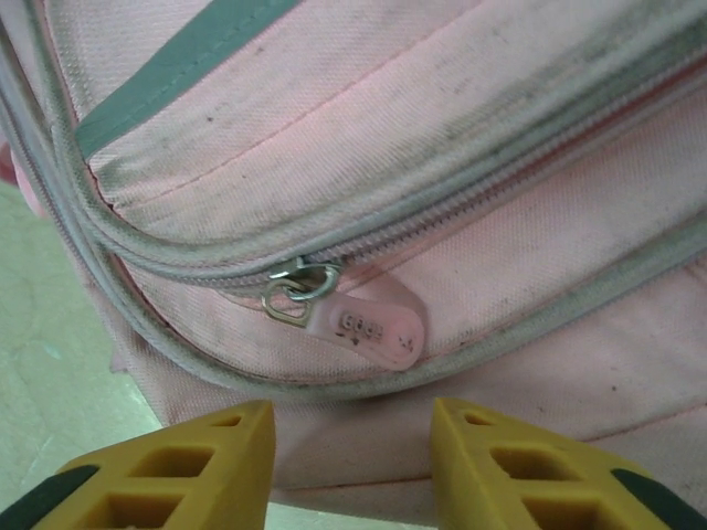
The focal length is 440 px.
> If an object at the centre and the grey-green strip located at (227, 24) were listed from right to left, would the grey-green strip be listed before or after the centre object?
after
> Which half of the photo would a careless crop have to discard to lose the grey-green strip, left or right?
left
